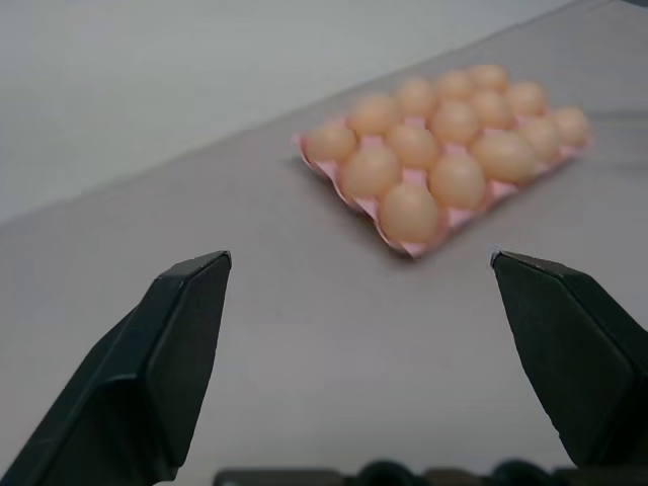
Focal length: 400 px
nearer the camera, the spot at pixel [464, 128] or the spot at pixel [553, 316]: the spot at pixel [553, 316]
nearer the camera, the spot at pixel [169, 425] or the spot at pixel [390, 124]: the spot at pixel [169, 425]
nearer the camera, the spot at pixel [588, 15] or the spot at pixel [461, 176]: the spot at pixel [461, 176]
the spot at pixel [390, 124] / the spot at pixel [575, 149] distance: 16 cm
